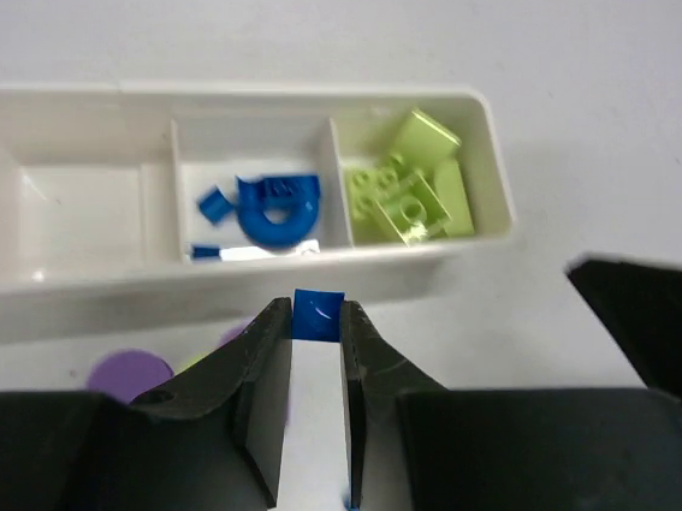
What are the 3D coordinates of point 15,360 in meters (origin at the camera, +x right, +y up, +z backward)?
(-0.166, -0.053, -0.237)

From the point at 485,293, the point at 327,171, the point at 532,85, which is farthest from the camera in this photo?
the point at 532,85

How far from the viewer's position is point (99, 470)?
0.033m

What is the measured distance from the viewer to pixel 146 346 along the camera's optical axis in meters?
0.253

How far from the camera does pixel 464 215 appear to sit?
27.9cm

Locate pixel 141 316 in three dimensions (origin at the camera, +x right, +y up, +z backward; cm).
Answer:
(-10.9, -3.4, -25.7)

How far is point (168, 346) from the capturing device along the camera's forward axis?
0.840ft

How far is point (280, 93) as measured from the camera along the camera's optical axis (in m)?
0.243

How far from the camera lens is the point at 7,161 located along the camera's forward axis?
248 mm

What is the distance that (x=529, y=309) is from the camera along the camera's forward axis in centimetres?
31.6

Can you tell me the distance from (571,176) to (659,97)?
134 mm

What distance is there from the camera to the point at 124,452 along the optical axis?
0.036 metres

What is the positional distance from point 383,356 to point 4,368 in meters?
0.229

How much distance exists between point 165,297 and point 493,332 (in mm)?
204

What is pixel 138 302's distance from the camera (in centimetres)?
25.8

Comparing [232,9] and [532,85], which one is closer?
[232,9]

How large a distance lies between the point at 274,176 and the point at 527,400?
0.247 m

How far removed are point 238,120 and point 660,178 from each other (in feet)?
1.107

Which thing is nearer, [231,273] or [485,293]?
[231,273]

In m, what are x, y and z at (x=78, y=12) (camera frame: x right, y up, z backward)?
(-0.165, 0.153, -0.294)

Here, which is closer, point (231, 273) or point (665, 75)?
point (231, 273)

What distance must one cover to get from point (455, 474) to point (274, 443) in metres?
0.075

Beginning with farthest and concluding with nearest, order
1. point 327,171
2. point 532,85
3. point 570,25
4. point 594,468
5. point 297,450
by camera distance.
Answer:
1. point 570,25
2. point 532,85
3. point 327,171
4. point 297,450
5. point 594,468
